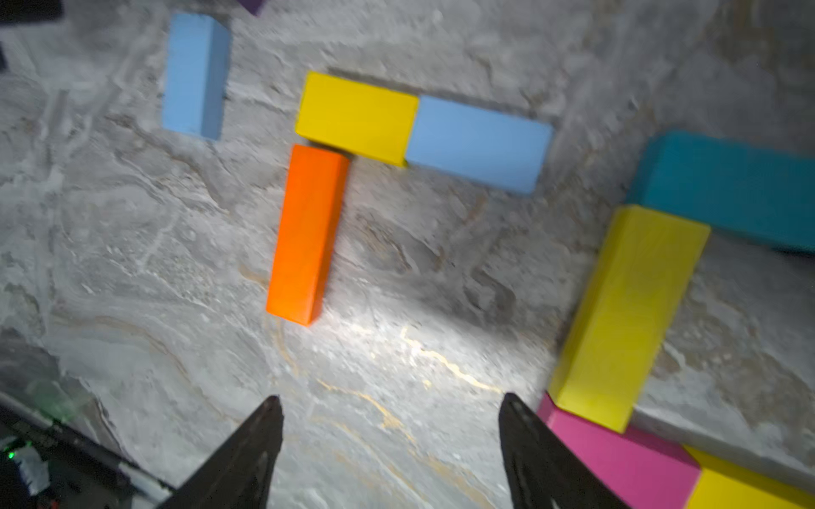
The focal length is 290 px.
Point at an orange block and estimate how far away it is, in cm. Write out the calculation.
Pixel: (318, 168)
Edges: (291, 321), (322, 149)
Apparent size = √((322 − 291)² + (321 − 149)²) = 175 px
Physical size ≈ 8.8 cm
Depth = focal length × physical size ÷ apparent size = 290 × 8.8 ÷ 175 = 14.6 cm
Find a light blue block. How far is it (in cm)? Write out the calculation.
Pixel: (482, 145)
Edges: (413, 127), (542, 161)
Apparent size = √((542 − 413)² + (161 − 127)²) = 133 px
Physical size ≈ 6.0 cm
Depth = focal length × physical size ÷ apparent size = 290 × 6.0 ÷ 133 = 13.1 cm
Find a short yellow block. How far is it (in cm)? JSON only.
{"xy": [728, 486], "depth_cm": 11.9}
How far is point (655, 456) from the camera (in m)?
0.124
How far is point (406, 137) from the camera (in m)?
0.137
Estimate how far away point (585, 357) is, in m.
0.127
